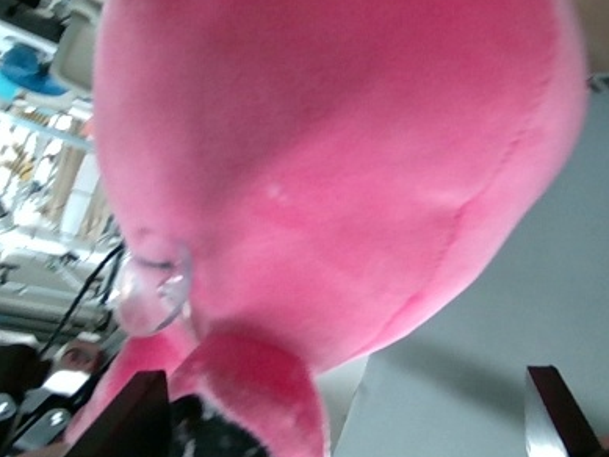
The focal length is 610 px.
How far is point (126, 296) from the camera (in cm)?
24.6
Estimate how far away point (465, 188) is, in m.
0.22
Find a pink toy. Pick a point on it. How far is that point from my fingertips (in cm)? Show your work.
Where the fingertips would meet: at (349, 377), depth ≈ 16.4 cm
Pink toy: at (342, 91), depth ≈ 21.3 cm
Ahead = object depth - fingertip depth = 21.3 - 16.4 = 4.9 cm
Right of the fingertips ≈ -0.6 cm
Down from the fingertips ≈ -8.3 cm
Total distance = √(ahead² + right² + down²) = √(4.9² + (-0.6)² + (-8.3)²) = 9.7 cm
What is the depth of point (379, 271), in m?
0.22
